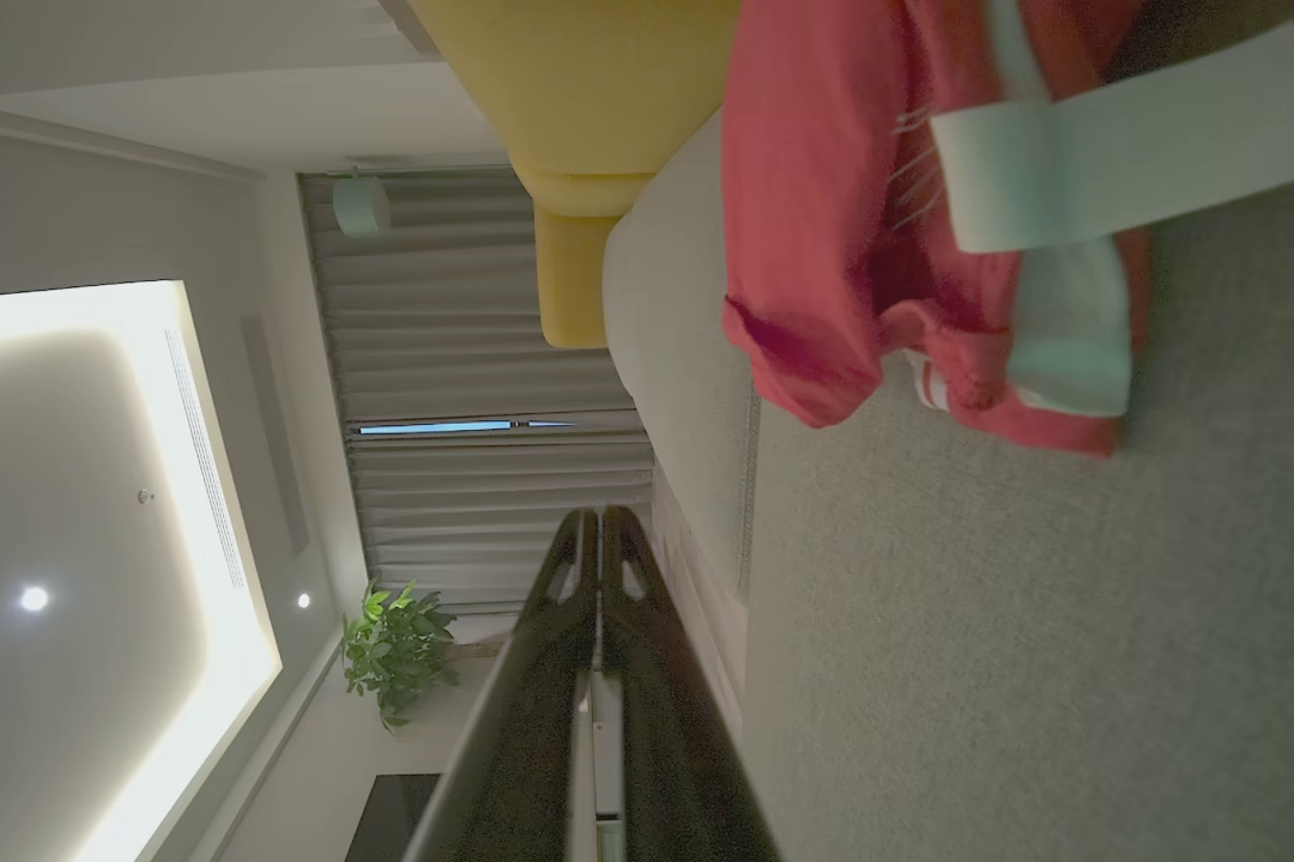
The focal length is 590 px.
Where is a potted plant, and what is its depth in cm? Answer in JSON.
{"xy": [397, 645], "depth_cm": 337.5}
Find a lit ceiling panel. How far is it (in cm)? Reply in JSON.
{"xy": [6, 503], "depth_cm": 191.9}
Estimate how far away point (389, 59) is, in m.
1.51
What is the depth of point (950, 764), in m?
0.18
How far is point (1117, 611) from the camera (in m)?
0.13
